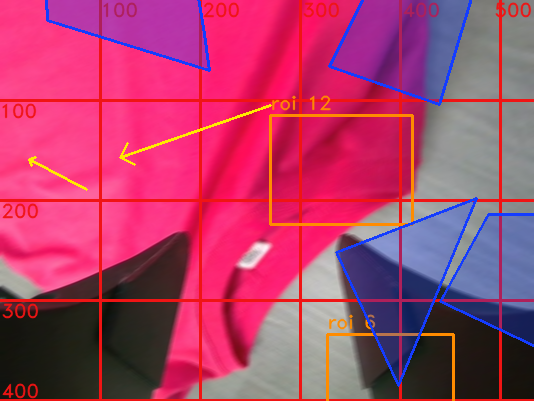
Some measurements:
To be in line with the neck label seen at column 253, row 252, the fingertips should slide 0.3 in to the left.
